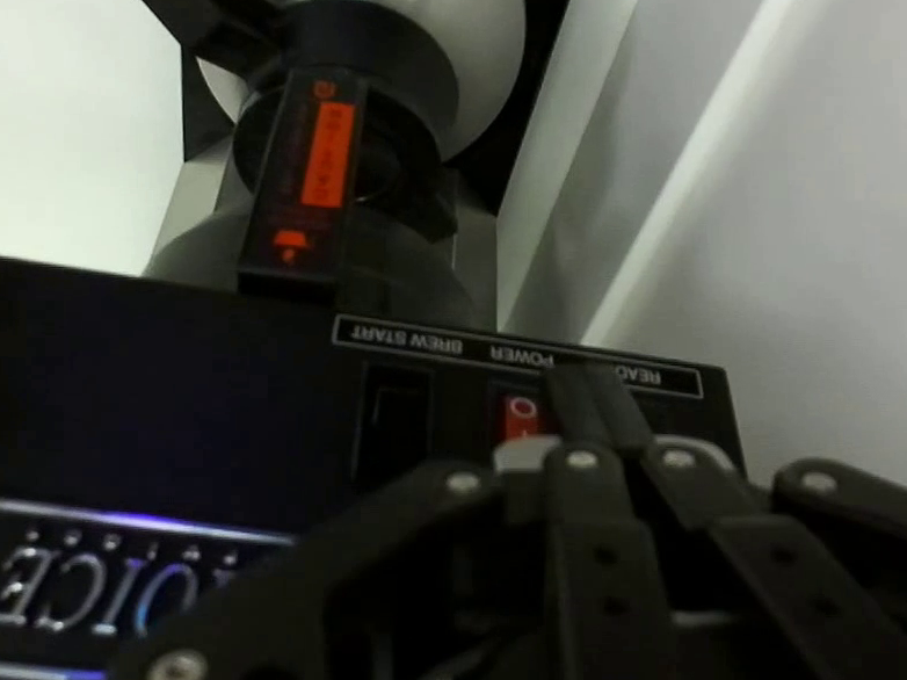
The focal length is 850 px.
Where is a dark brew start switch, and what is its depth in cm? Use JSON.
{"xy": [393, 422], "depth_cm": 18.8}
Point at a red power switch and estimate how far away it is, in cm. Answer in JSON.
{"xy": [520, 416], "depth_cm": 19.6}
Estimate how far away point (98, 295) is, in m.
0.192
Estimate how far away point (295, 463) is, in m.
0.176
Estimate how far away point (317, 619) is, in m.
0.093
